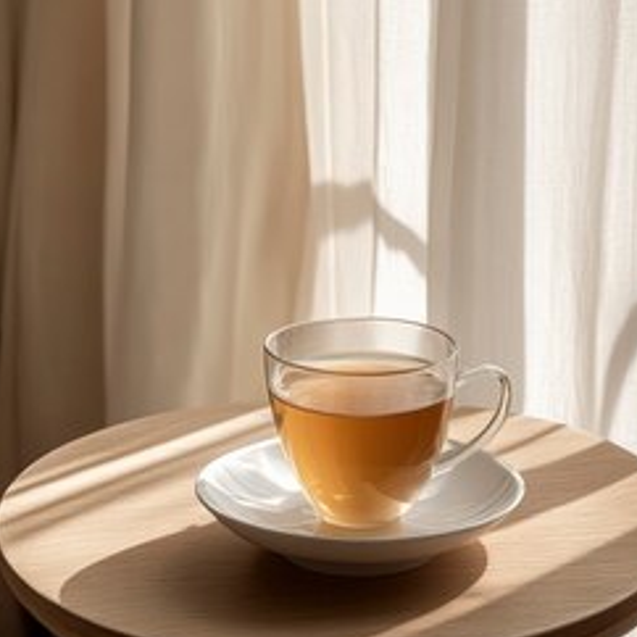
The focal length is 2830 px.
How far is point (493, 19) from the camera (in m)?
1.629
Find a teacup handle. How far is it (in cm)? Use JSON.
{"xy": [490, 422], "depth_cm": 134.4}
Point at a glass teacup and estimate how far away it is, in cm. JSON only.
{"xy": [369, 411], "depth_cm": 125.0}
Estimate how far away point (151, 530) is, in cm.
131.8
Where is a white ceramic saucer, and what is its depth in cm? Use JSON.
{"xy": [340, 551], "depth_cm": 123.3}
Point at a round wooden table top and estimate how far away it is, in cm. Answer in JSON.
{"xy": [319, 627], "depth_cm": 121.1}
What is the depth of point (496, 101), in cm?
163.2
